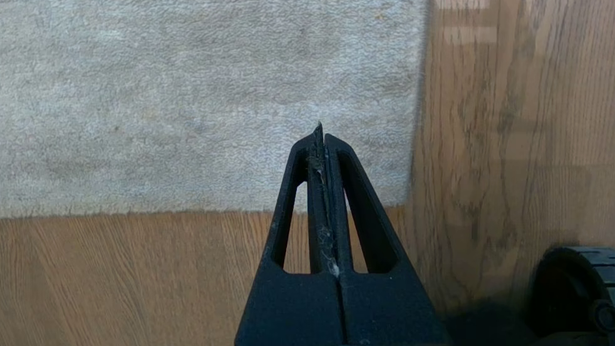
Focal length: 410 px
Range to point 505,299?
Roughly 57.5 centimetres
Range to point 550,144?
Roughly 48.7 centimetres
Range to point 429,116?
Roughly 47.2 centimetres
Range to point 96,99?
Roughly 44.4 centimetres
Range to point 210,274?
Roughly 54.8 centimetres
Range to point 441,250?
Roughly 54.2 centimetres
